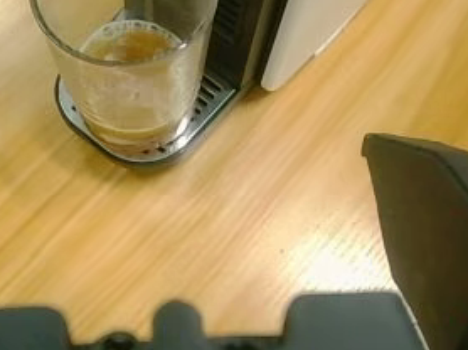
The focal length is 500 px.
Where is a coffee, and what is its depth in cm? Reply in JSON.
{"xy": [128, 84], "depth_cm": 19.9}
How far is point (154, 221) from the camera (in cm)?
27.1
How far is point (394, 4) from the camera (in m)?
0.322
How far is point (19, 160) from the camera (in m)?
0.282
